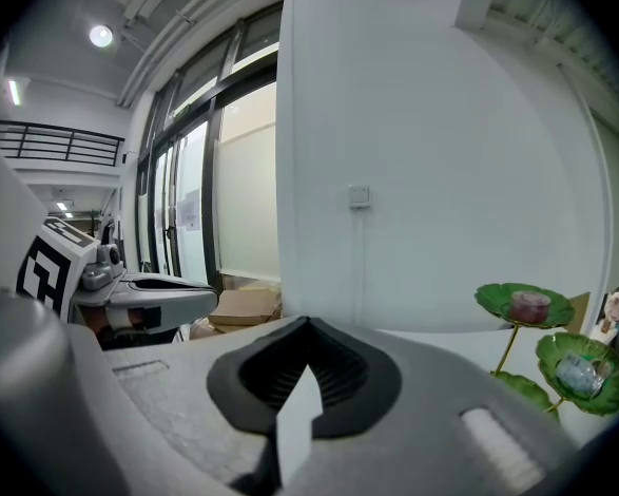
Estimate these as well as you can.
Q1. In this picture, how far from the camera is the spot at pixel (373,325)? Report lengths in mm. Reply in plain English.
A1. The estimated depth of the spot at pixel (373,325) from the camera is 630 millimetres.

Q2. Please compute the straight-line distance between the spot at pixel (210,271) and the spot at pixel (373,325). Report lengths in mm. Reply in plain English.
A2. Going straight from the spot at pixel (210,271) to the spot at pixel (373,325) covers 1376 millimetres.

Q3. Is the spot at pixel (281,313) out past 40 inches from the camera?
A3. no

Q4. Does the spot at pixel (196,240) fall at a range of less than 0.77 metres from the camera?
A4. no

